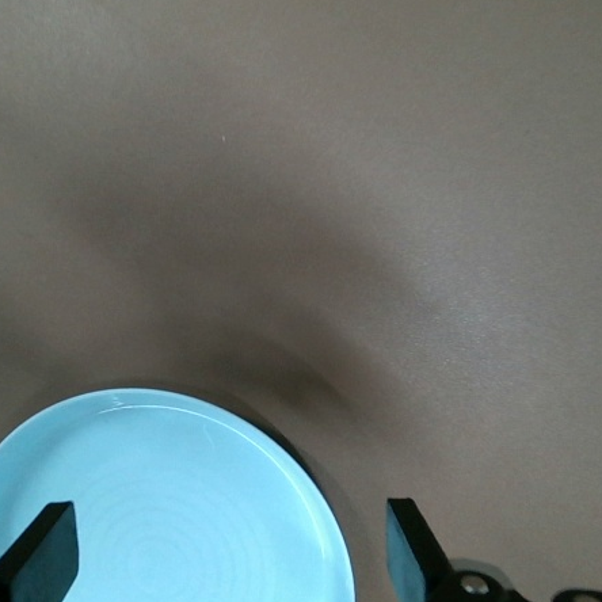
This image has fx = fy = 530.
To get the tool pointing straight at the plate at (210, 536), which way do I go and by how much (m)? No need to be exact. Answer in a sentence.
To face the plate head-on, the hand should translate 0.01 m left and 0.05 m down.
